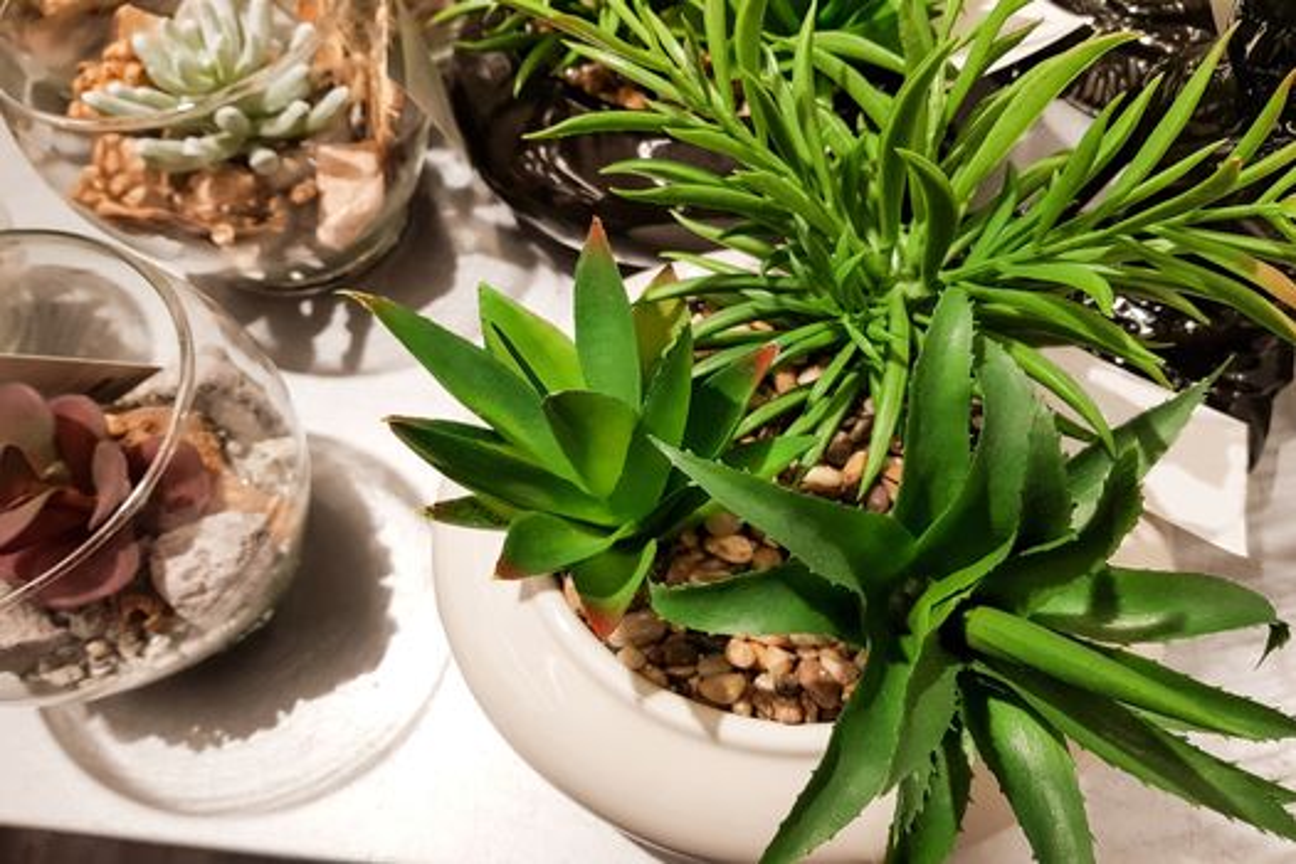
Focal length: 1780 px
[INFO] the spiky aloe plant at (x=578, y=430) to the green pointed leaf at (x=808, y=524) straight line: 3 in
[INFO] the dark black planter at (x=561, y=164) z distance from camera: 29 in
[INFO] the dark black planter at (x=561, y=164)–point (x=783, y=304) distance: 6 in
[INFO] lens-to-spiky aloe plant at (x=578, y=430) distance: 22 in
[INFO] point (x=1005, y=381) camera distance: 21 in
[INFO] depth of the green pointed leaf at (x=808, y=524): 21 in
